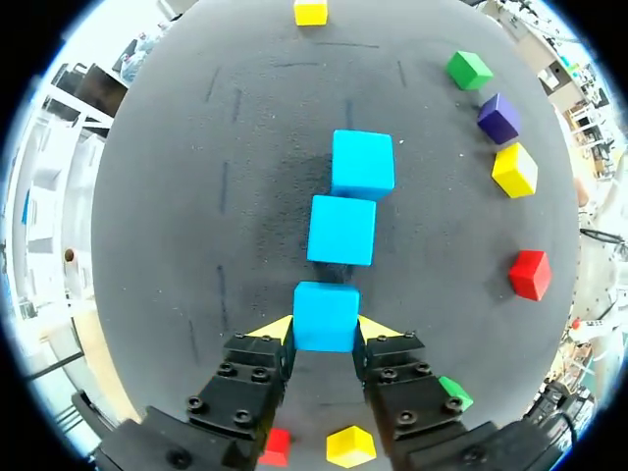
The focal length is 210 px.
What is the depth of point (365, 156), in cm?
9.2
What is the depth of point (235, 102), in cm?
12.2
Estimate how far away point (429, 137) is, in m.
0.120
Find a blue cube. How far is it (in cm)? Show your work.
Pixel: (324, 316)
Edges: (292, 315), (358, 320)
Size in the image = √((358 - 292)² + (320 - 315)²) = 66 px
True size ≈ 3.1 cm
Distance from the camera = focal length × true size / size in the image = 210 × 3.1 / 66 = 9.9 cm
